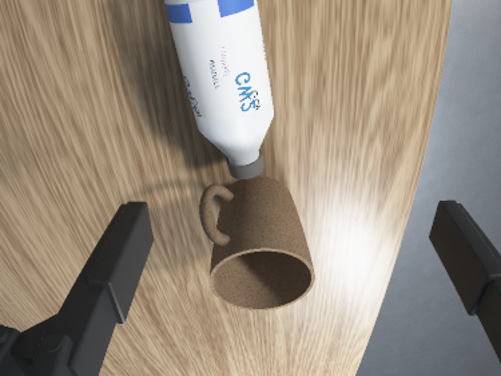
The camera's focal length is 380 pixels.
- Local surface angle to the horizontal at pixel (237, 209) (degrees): 84
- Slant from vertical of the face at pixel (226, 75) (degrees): 84
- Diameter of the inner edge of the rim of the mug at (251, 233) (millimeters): 83
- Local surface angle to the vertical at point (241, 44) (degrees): 57
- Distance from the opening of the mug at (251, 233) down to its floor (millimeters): 98
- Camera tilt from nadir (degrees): 40
